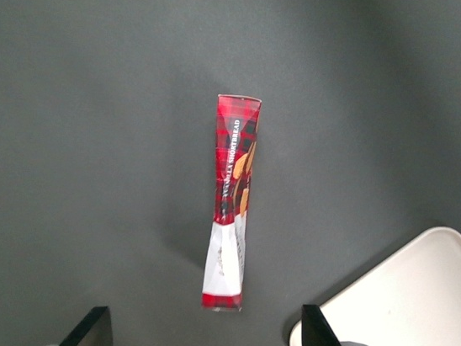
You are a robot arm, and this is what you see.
To grasp the box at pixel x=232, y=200, the jaws have to slide right.
To grasp the tray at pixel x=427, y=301, the jaws have to slide right.
In the pointing direction, the distance still to close between the jaws and the tray is 9.9 inches.
The along-axis distance from the fingertips to the box works out to 6.1 inches.
